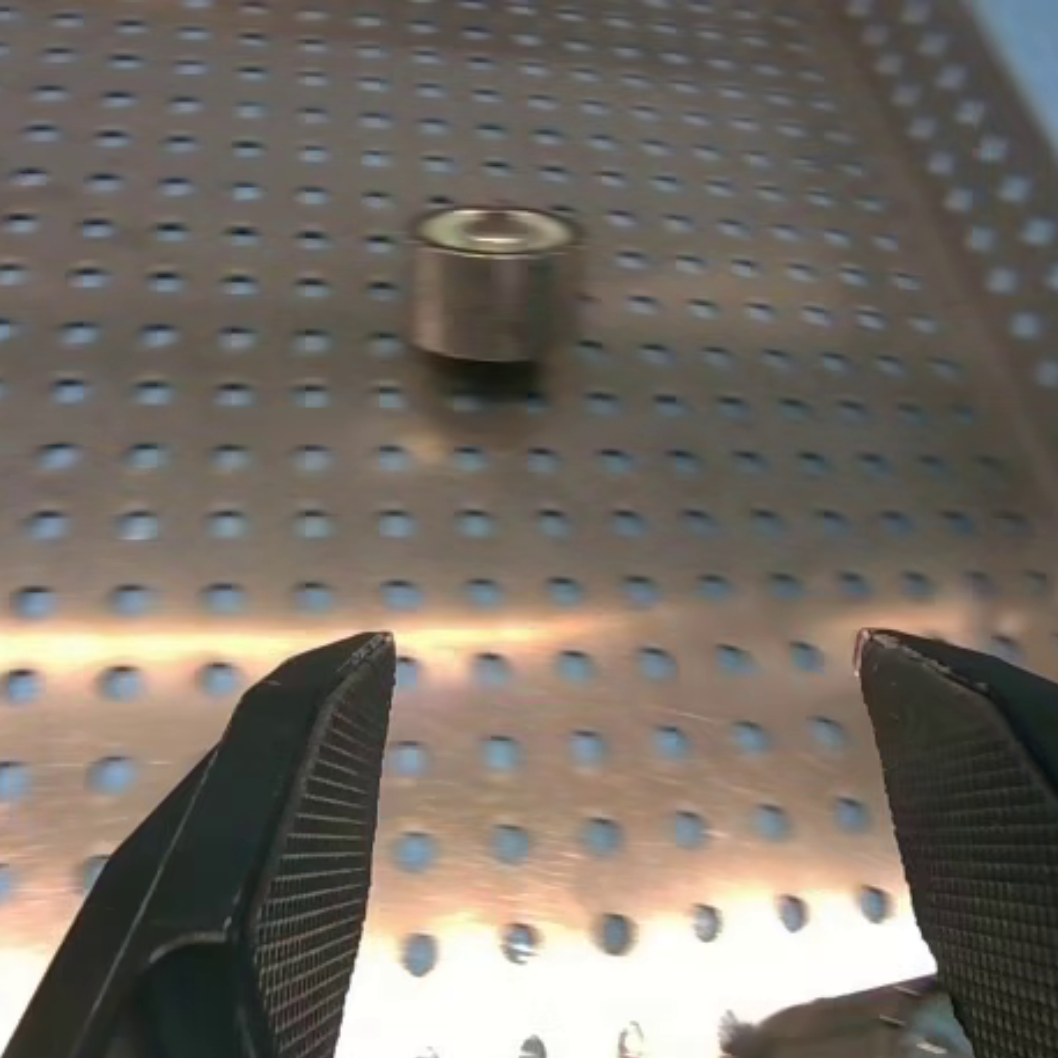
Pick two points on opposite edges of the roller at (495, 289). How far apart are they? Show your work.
Physical size ~ 4.1 cm
Endpoints: (492, 361), (500, 209)
Size in pixels = sqrt((500 - 492)**2 + (361 - 209)**2) = 152 px
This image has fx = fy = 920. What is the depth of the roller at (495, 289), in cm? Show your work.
Distance from the camera = focal length * physical size / size in pixels = 920 * 4.1 / 152 = 24.8 cm
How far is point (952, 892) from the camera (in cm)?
8.2
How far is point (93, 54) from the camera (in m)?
0.286
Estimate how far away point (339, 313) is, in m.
0.246
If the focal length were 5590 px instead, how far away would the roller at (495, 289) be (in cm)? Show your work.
Distance from the camera = focal length * physical size / size in pixels = 5590 * 4.1 / 152 = 150.8 cm
